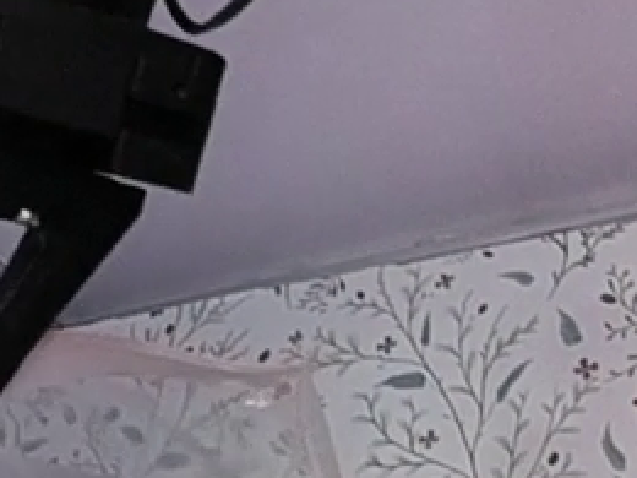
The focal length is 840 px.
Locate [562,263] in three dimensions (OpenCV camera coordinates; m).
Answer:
(0.162, 0.015, 0.541)

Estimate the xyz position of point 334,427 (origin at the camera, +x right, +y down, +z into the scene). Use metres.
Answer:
(0.010, 0.120, 0.524)

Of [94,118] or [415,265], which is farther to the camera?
[415,265]

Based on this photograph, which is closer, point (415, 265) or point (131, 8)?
point (131, 8)

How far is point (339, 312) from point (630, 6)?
295mm

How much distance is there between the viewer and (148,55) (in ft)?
0.487

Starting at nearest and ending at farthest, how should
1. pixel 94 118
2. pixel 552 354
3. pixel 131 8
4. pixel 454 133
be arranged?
pixel 94 118 < pixel 131 8 < pixel 552 354 < pixel 454 133

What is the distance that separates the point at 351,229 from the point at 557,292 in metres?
0.198

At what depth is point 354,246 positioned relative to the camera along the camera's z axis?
681 millimetres

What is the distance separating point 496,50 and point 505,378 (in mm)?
219

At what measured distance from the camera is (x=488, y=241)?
0.602 m

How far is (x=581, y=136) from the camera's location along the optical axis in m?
0.582

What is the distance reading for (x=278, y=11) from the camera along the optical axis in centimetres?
54.9

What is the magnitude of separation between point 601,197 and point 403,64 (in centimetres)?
18.2

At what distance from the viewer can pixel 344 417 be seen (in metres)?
0.527

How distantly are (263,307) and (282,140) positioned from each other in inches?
5.05

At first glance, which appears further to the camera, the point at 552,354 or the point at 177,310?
the point at 177,310

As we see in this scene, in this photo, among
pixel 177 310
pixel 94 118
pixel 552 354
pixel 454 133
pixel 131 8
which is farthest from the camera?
pixel 177 310

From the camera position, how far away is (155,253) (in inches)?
28.17

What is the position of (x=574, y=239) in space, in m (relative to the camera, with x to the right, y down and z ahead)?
(0.174, -0.002, 0.551)

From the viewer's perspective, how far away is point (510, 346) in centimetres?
51.0

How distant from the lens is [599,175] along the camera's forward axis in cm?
60.3

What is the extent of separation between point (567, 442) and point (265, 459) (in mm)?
189
